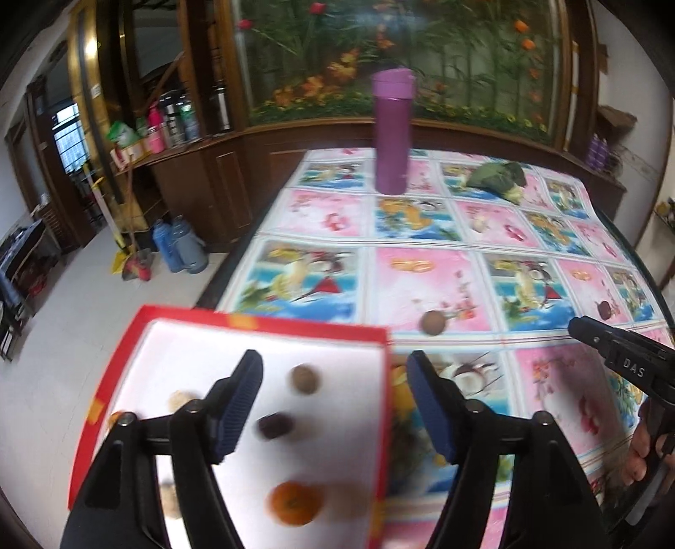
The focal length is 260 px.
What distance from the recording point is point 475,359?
8.16 inches

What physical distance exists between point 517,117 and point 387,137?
4.051 feet

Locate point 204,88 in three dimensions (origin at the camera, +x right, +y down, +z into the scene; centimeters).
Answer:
(-72.0, -109.1, 99.1)

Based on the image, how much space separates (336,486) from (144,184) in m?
2.09

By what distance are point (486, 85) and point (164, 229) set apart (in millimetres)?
1986

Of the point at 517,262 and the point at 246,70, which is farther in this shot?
the point at 246,70

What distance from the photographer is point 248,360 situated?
0.10m

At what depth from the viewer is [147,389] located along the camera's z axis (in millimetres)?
186

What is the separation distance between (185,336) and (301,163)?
452 mm

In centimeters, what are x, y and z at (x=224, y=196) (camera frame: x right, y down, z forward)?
(-62.6, -50.7, 132.2)

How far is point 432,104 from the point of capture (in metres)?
0.99

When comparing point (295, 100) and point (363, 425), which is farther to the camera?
point (295, 100)

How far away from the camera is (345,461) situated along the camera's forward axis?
14.7cm

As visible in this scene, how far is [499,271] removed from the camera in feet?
0.92

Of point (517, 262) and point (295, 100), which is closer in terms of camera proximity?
point (517, 262)

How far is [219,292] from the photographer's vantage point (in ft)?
0.91

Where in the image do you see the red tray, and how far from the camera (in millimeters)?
(270, 324), 210 millimeters

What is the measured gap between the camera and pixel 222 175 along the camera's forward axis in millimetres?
1240
